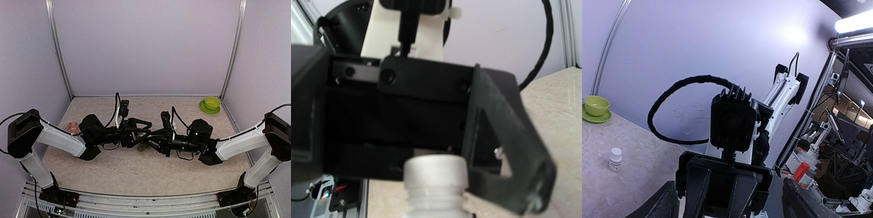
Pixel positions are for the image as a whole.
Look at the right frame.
how much further does the gripper need to advance to be level with the small white bottle located at (616, 159)
In millimetres, please. Number only.
168
Compared with the jaws, is the small white bottle located at (616, 159) on the left or the right?
left
